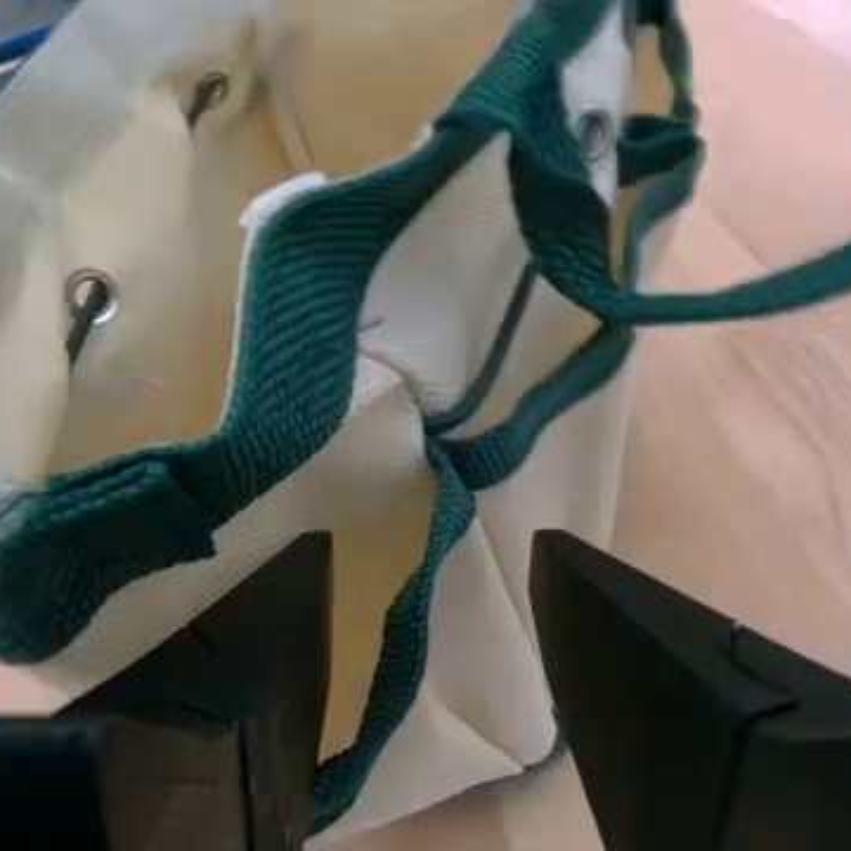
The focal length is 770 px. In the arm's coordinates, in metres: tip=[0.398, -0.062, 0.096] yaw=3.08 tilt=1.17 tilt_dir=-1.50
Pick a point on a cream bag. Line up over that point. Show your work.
Cream bag: pixel (291, 216)
Spot straight below the gripper: (430, 559)
Gap right in the picture: about -0.004 m
Gap up in the picture: about 0.013 m
Picture right, in the arm's axes = (cos(yaw), sin(yaw)) = (cos(3.08), sin(3.08)) = (-0.998, 0.062)
Picture up, in the arm's axes = (-sin(yaw), cos(yaw)) = (-0.062, -0.998)
Move = gap right * picture right + gap up * picture up = -0.004 * (-0.998, 0.062) + 0.013 * (-0.062, -0.998) = (0.003, -0.013) m
New position = tip + move = (0.398, -0.062) + (0.003, -0.013) = (0.401, -0.075) m
Length of the move = sqrt(0.003^2 + (-0.013)^2) = 0.013 m
Lined up to begin with (within 0.02 m)? 0.013 < 0.02, so yes
